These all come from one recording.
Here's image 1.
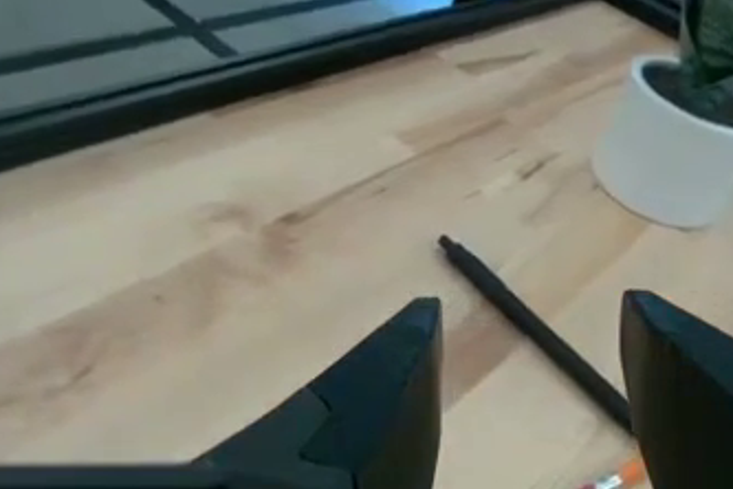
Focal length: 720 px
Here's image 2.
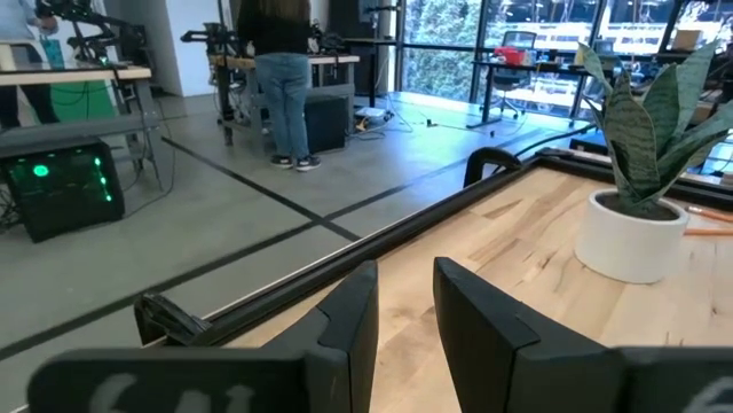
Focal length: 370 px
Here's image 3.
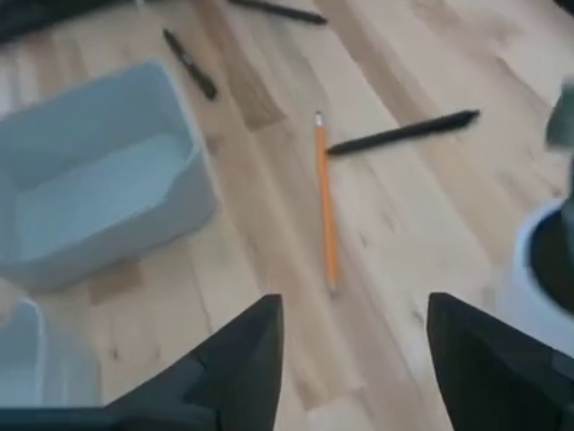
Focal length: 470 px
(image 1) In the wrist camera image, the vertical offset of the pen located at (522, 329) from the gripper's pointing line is 122 millimeters down.
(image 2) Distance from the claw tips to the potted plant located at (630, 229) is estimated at 384 millimeters.
